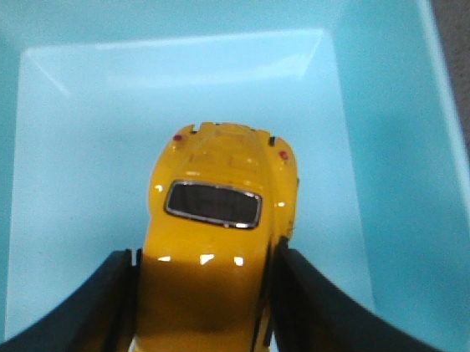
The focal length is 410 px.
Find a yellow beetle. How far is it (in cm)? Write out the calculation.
Location: (223, 190)
Endpoints: (142, 257), (269, 271)
Span in pixels = √((269 - 142)² + (271 - 257)²) = 128 px
True span ≈ 3.4 cm
Depth = focal length × true span / span in pixels = 410 × 3.4 / 128 = 10.9 cm
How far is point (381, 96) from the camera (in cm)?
22.0
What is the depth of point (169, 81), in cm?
28.0
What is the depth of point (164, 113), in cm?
27.5
